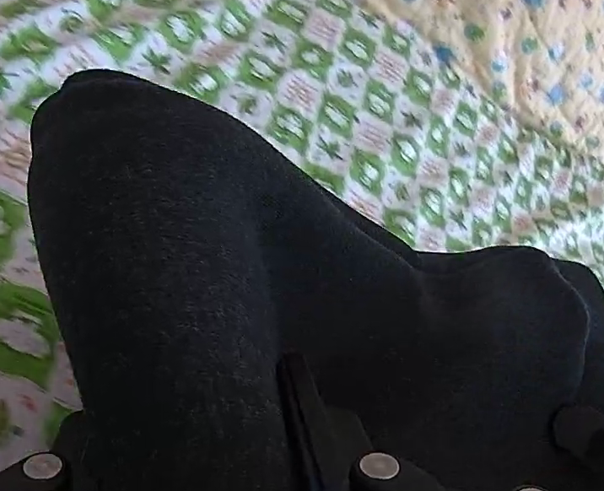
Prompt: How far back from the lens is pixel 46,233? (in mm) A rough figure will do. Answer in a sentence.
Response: The distance between the lens and pixel 46,233 is 102 mm.

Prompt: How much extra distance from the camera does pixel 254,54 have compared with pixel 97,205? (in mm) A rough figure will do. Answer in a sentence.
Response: The depth of pixel 254,54 minus the depth of pixel 97,205 comes out to 334 mm.

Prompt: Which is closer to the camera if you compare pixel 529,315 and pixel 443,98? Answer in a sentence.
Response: Between pixel 529,315 and pixel 443,98, the one more in the foreground is pixel 529,315.

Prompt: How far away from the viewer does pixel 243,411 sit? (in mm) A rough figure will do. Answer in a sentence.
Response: Pixel 243,411 appears at a camera distance of 90 mm.

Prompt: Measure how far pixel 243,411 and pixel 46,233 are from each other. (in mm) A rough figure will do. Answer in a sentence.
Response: distance from pixel 243,411 to pixel 46,233 is roughly 56 mm

